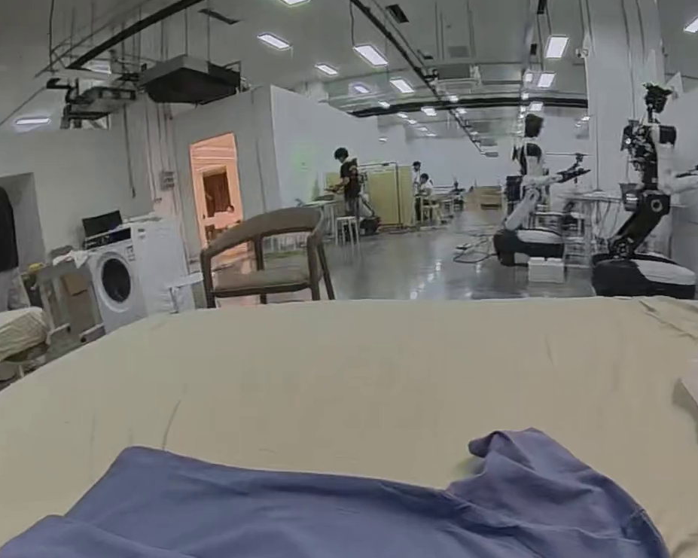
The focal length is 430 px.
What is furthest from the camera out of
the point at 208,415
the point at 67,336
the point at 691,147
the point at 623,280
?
the point at 67,336

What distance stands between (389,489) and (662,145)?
269.4cm

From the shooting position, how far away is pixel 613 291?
2372 mm

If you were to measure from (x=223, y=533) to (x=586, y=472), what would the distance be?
381 millimetres

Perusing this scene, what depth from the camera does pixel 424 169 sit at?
801.4 cm

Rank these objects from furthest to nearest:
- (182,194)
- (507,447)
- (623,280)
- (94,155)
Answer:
(182,194) → (94,155) → (623,280) → (507,447)

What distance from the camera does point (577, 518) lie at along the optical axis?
12.31 inches

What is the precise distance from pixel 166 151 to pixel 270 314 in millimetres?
8339

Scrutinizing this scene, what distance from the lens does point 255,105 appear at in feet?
25.24

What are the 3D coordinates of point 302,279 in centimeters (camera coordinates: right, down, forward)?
(-21.5, -0.4, 198.8)

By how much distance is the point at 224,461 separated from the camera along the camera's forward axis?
50.6 centimetres

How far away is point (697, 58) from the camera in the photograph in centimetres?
612.8

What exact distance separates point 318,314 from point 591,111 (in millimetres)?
5976

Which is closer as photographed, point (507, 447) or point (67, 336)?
point (507, 447)

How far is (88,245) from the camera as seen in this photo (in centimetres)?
318.0

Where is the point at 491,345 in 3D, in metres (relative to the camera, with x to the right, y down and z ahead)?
(0.275, 0.123, 0.790)

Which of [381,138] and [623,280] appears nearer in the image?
[623,280]

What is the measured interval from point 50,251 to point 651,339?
27.568 feet

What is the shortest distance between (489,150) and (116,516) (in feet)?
27.18

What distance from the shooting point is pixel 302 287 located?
1.98 m

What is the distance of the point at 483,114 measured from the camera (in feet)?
24.97

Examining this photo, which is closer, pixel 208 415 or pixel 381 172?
pixel 208 415

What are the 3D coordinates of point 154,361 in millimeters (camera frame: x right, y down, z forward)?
(-473, 177, 964)
